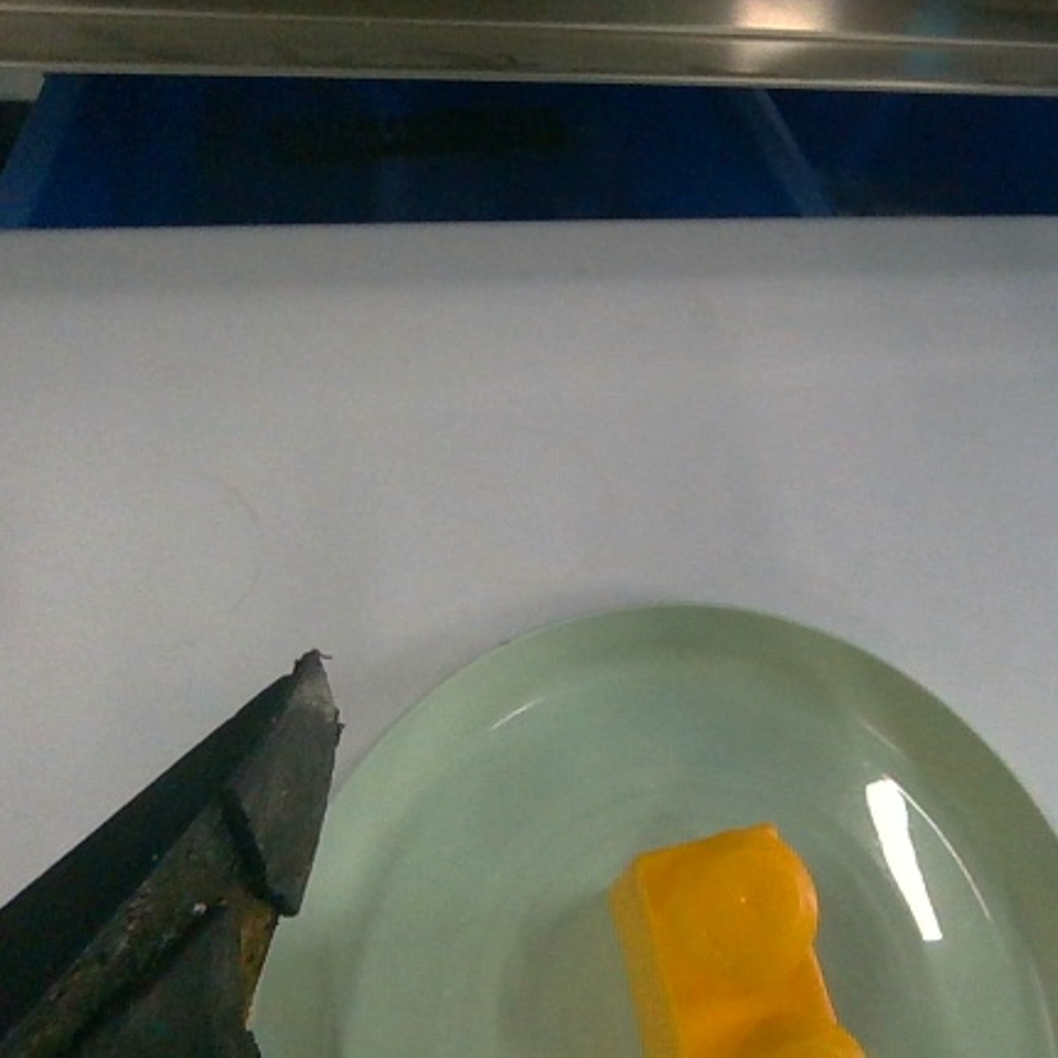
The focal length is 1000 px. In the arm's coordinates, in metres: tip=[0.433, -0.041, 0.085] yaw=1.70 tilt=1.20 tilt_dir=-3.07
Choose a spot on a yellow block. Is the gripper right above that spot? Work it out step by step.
Yellow block: pixel (739, 948)
Spot straight below the gripper: (603, 994)
Error right in the picture: about 0.020 m
Error up in the picture: about -0.002 m
Picture right, in the arm's axes = (cos(yaw), sin(yaw)) = (cos(1.70), sin(1.70)) = (-0.129, 0.992)
Picture up, in the arm's axes = (-sin(yaw), cos(yaw)) = (-0.992, -0.129)
Move = error right * picture right + error up * picture up = 0.020 * (-0.129, 0.992) + (-0.002) * (-0.992, -0.129) = (-0.001, 0.020) m
Goal = tip + move = (0.433, -0.041) + (-0.001, 0.020) = (0.432, -0.021) m
Distance to move = sqrt((-0.001)^2 + 0.020^2) = 0.02002 m
Lined up (within 0.02 m)? 0.02002 >= 0.02, so no
